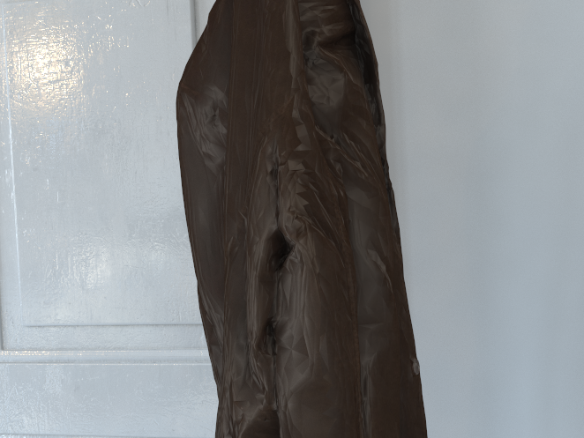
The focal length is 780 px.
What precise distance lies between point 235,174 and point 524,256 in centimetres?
55

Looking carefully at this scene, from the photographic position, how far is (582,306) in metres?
1.10

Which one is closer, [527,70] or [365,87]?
[365,87]

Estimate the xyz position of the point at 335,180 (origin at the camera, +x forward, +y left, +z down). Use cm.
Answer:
(72, -4, -4)

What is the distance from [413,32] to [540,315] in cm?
45

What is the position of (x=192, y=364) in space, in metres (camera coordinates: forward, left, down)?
(1.14, 0.15, 0.21)

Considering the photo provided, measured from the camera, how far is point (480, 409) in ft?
3.73

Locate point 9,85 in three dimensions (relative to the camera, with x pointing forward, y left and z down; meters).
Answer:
(1.19, 0.43, -0.20)

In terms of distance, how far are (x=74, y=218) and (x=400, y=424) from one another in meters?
0.64

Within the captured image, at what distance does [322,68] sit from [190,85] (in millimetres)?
151

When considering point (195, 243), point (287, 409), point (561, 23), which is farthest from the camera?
point (561, 23)

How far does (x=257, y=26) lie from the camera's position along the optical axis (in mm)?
736

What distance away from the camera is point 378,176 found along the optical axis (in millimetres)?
756

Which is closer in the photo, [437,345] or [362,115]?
[362,115]

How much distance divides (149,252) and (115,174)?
0.13 m

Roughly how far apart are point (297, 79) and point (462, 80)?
51 centimetres

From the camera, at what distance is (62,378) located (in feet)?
3.91

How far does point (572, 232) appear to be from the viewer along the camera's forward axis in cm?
110

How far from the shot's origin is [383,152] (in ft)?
2.58

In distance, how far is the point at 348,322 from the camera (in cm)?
69

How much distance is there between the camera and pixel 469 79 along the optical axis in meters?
1.13

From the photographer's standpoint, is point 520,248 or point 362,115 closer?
point 362,115

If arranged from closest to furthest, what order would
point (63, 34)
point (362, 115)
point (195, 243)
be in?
point (362, 115) → point (195, 243) → point (63, 34)
